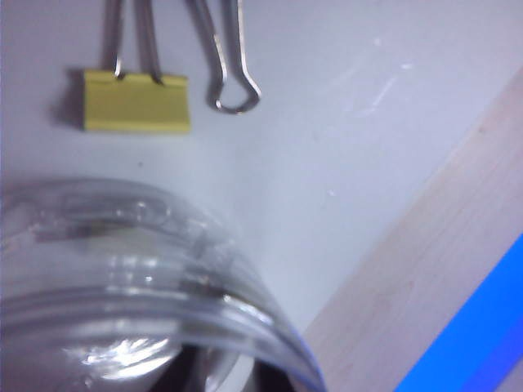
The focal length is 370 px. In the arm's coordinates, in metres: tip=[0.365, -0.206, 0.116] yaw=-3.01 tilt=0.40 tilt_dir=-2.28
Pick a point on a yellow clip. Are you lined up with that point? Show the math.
Yellow clip: pixel (133, 102)
Going straight down, the gripper lands at: (206, 267)
Gap right in the image ≈ -0.021 m
Gap up in the image ≈ 0.059 m
Image right, in the arm's axes = (cos(yaw), sin(yaw)) = (cos(-3.01), sin(-3.01)) = (-0.991, -0.131)
Image up, in the arm's axes = (-sin(yaw), cos(yaw)) = (0.131, -0.991)
Move = gap right × image right + gap up × image up = -0.021 × (-0.991, -0.131) + 0.059 × (0.131, -0.991) = (0.029, -0.056) m
Goal = tip + move = (0.365, -0.206) + (0.029, -0.056) = (0.394, -0.262) m
Length of the move = √(0.029² + (-0.056)²) = 0.063 m
Lined up (within 0.02 m)? 0.063 ≥ 0.02, so no
